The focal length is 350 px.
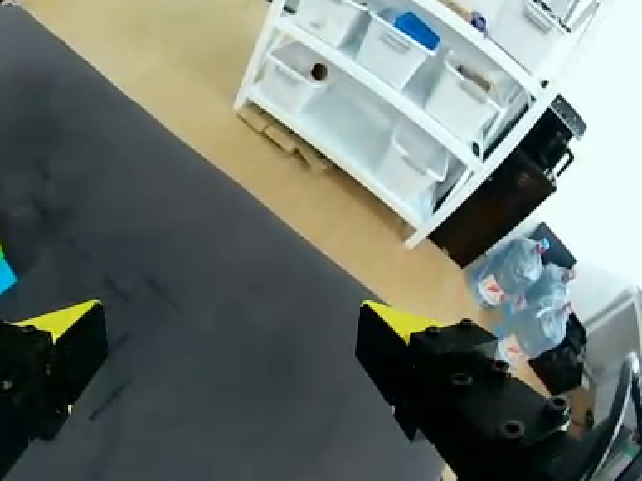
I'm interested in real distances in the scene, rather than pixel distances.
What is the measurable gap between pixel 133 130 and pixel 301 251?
0.283 meters

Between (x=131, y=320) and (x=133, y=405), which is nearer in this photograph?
(x=133, y=405)

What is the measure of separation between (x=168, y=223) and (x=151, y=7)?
2.293 m

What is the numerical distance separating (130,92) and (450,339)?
5.587 ft

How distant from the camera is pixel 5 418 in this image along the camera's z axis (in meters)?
0.039

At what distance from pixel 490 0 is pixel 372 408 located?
5.413ft

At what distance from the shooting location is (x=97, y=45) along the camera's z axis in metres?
1.376

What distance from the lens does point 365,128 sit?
5.697ft

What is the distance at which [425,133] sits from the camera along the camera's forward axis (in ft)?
4.990

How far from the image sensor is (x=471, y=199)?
1.512 metres

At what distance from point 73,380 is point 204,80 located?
185.8 cm

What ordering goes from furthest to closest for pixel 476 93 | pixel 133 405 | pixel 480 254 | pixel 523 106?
pixel 480 254, pixel 523 106, pixel 476 93, pixel 133 405

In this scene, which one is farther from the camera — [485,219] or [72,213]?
[485,219]

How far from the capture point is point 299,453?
312 millimetres

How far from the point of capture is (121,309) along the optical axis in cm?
30.0

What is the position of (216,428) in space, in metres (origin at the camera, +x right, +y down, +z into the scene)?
(-0.087, 0.182, 0.289)

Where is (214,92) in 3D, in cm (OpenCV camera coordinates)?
(-52.6, -75.5, 161.4)

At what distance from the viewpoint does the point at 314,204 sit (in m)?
1.511

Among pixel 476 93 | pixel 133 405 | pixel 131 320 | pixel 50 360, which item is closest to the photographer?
pixel 50 360

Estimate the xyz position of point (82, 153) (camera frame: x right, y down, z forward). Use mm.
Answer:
(-298, -103, 357)

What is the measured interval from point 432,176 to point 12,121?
4.702ft

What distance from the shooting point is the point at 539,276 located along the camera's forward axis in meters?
1.467

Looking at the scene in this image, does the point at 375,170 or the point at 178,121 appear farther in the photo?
the point at 375,170
